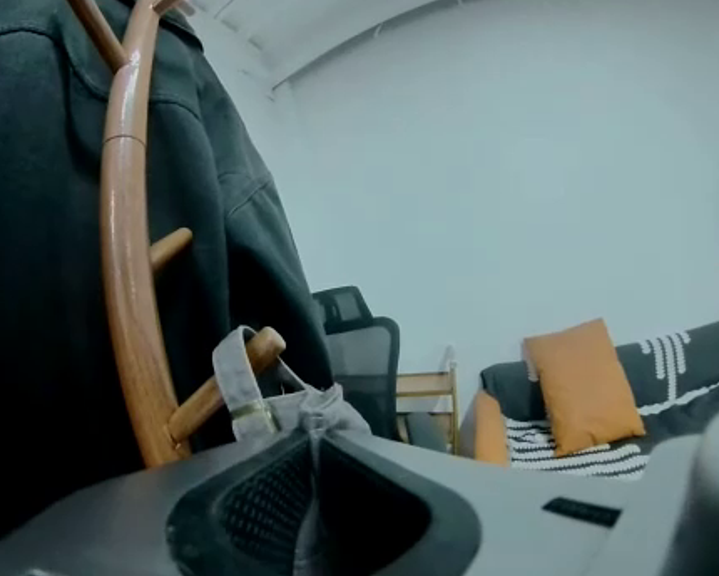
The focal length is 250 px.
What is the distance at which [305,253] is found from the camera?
167.3cm

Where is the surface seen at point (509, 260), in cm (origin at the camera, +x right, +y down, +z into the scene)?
(75.7, -14.3, 122.7)

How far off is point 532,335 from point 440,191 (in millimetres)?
879

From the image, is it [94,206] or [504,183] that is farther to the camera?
[504,183]

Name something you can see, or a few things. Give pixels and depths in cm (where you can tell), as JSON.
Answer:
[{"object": "grey fabric bag", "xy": [310, 411]}, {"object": "coat stand", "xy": [124, 241], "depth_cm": 11.2}]

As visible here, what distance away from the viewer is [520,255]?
120.4 cm

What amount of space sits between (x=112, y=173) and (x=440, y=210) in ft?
4.641

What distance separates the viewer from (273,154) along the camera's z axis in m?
1.551

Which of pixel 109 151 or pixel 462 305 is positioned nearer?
pixel 109 151

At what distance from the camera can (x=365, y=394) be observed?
953 mm

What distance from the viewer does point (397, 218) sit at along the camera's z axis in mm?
1439

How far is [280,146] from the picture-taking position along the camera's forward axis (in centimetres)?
164.9

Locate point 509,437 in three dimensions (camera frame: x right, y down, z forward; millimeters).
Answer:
(691, 645, 971)

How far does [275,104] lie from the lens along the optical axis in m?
1.690

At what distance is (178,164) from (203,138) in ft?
0.150

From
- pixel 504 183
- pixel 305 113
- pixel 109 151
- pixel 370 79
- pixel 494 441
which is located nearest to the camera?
pixel 109 151

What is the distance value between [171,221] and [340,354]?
2.921ft

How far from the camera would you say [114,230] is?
4.24 inches
